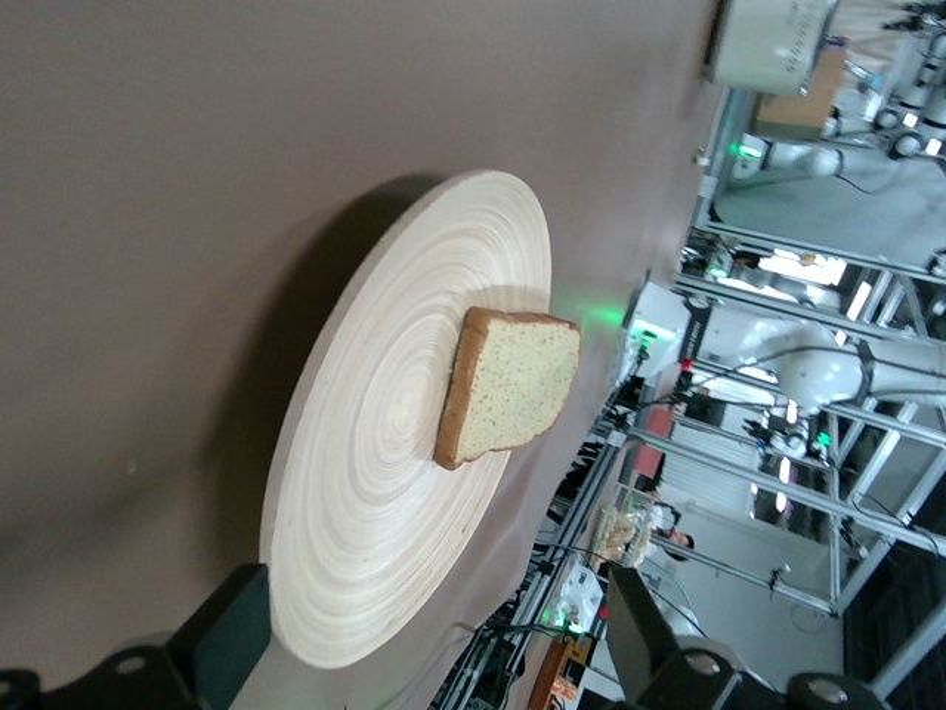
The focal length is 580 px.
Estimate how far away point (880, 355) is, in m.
1.020
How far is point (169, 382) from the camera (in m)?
0.204
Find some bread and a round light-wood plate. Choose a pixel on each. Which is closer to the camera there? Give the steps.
Bread: pixel (518, 358), depth ≈ 41.9 cm
Round light-wood plate: pixel (370, 524), depth ≈ 35.7 cm
Comparison: 35.7 < 41.9
Closer: round light-wood plate
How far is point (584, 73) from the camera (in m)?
0.489
